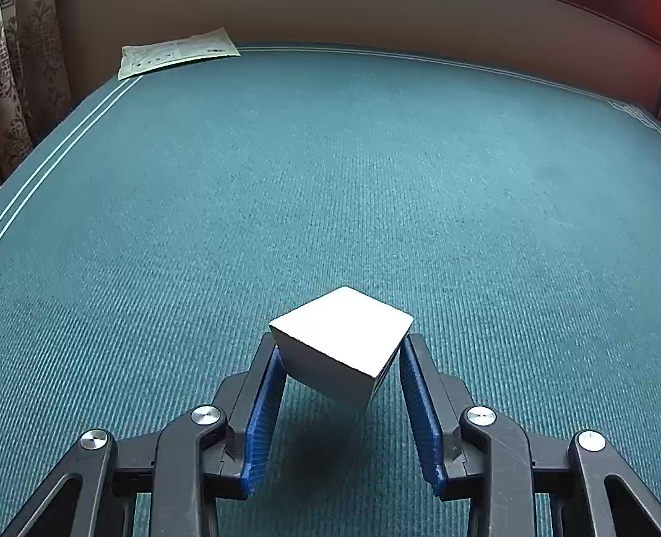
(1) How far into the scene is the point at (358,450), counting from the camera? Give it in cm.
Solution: 12.4 cm
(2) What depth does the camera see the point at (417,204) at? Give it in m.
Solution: 0.216 m
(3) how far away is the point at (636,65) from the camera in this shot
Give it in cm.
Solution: 42.2 cm
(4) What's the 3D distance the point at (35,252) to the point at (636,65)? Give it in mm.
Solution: 809 mm
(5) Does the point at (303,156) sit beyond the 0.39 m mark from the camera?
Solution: no
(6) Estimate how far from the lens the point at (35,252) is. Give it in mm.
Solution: 173 mm
